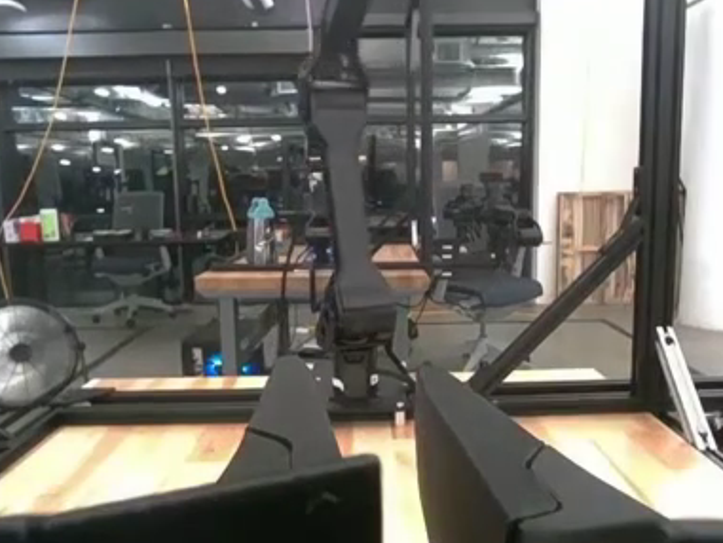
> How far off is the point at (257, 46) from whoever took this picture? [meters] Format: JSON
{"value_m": 4.401}
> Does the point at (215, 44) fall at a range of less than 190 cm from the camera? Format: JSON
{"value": false}
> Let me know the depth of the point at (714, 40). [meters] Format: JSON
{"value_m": 3.492}
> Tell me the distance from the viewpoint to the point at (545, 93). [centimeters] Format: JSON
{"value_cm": 458.9}
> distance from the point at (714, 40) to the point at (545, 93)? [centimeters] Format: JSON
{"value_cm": 127.4}
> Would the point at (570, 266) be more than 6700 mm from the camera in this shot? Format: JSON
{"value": false}
